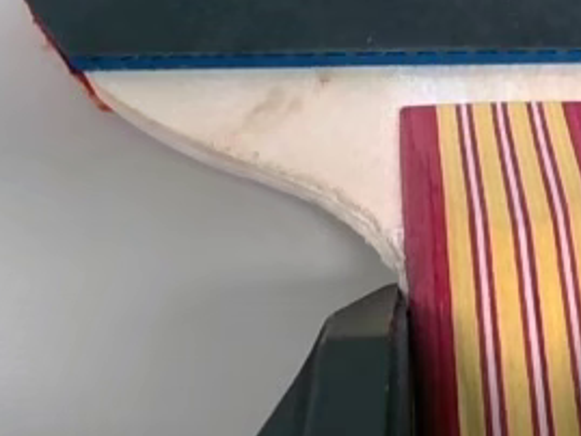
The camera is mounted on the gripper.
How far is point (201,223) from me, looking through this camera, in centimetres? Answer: 11.7 cm
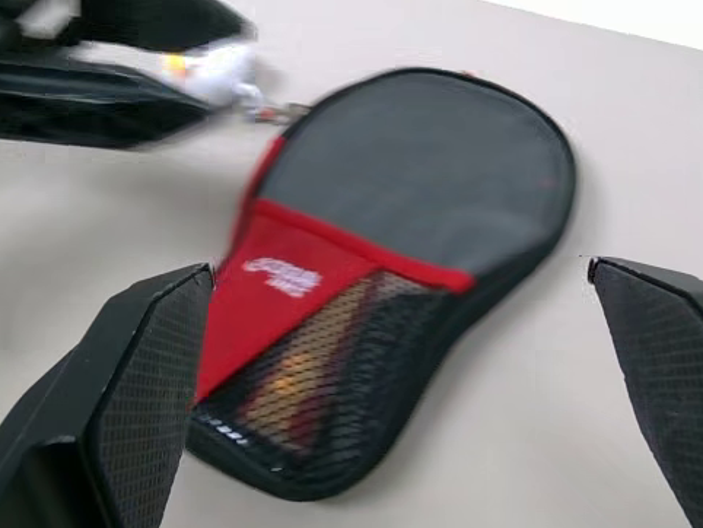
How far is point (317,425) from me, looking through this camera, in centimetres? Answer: 21.4 cm
